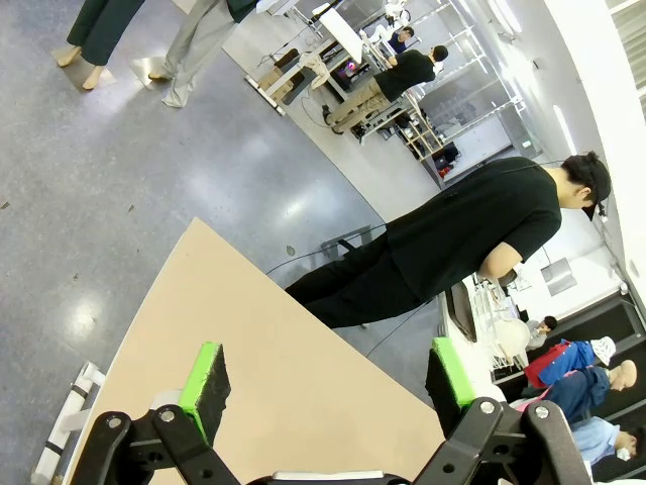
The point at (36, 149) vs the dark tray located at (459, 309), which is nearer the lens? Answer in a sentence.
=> Of the point at (36, 149) and the dark tray located at (459, 309), nearest the camera position is the point at (36, 149).
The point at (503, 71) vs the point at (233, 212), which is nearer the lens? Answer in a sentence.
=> Of the point at (503, 71) and the point at (233, 212), nearest the camera position is the point at (233, 212).
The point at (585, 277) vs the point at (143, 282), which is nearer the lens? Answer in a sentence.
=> Of the point at (585, 277) and the point at (143, 282), nearest the camera position is the point at (143, 282).
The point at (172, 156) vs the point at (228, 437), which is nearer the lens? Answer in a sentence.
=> Of the point at (172, 156) and the point at (228, 437), nearest the camera position is the point at (228, 437).
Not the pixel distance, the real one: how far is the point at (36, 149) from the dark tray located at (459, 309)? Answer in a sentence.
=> The 3D distance between the point at (36, 149) and the dark tray located at (459, 309) comes to 2.1 metres.
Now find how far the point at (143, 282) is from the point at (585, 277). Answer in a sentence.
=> The distance of the point at (585, 277) from the point at (143, 282) is about 5.5 metres.
